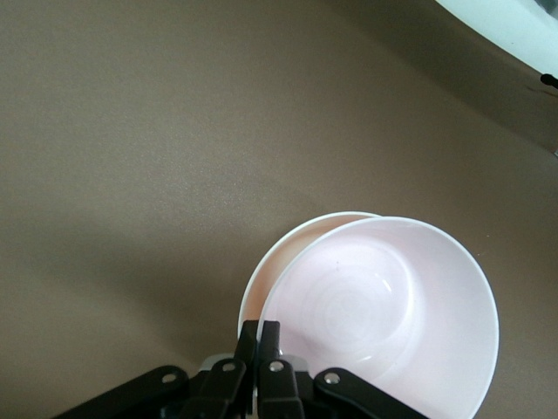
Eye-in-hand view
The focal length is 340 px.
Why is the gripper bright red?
The gripper isn't red; it's black.

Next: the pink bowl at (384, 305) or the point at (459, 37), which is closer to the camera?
the pink bowl at (384, 305)

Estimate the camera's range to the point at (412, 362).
around 18.3 cm

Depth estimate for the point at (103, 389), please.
around 19.5 cm

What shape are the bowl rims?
Round

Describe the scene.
A black gripper reaches in from the bottom of the photo, with its jaws at the rims of two pale, overlapping bowls. The bowls are on a plain brownish surface. Part of a pale object with a curved edge shows in the top right corner.

